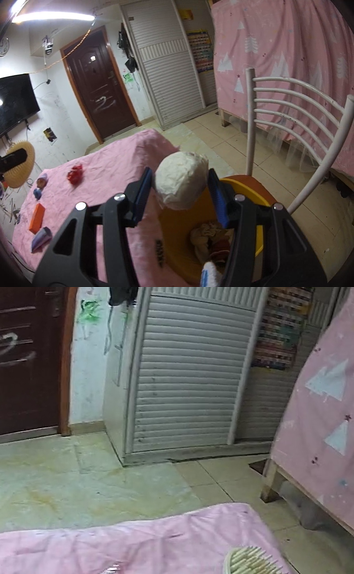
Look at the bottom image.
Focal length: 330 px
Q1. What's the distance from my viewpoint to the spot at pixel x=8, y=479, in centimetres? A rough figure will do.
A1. 180

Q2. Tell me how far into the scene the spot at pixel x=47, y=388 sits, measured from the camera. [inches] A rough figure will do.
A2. 89

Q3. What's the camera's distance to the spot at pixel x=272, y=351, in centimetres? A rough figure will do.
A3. 212

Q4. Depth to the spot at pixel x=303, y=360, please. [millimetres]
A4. 2246

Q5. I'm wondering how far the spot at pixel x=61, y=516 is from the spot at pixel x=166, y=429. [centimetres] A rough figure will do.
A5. 83

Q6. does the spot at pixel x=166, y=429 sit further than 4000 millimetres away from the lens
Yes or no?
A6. no

